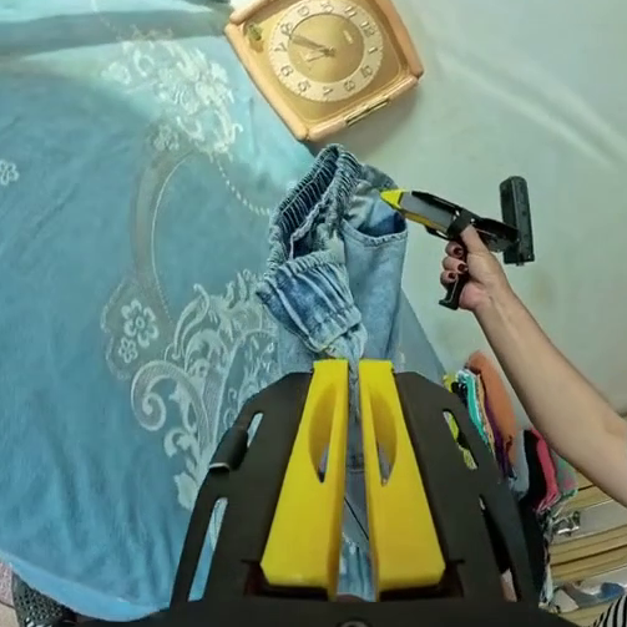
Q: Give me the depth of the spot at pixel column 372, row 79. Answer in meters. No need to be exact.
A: Approx. 0.89 m
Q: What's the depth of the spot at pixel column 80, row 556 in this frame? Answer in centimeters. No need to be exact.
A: Approx. 19 cm
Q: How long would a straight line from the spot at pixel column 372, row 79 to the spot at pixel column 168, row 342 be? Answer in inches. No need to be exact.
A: Approx. 37 in
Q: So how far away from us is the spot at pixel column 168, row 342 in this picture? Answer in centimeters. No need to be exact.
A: Approx. 36 cm
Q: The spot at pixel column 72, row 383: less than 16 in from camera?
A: Yes
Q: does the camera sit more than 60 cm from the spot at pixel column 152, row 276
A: No
